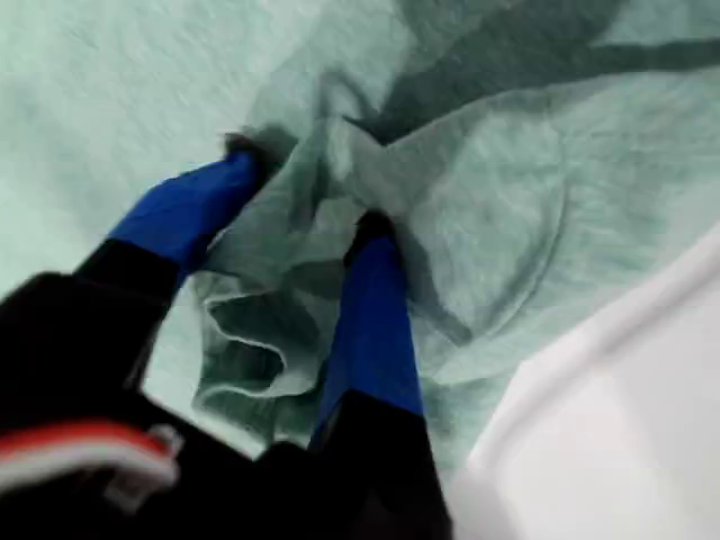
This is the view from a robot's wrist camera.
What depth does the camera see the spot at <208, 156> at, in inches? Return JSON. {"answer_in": 7.9}
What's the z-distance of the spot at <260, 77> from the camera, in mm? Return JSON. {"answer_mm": 183}
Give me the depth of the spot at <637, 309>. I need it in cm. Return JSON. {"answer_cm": 16.9}
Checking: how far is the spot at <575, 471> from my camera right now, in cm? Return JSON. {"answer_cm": 19.7}
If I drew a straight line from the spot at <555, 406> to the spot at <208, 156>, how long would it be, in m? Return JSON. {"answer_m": 0.151}
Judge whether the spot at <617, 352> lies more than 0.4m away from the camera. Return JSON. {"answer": false}
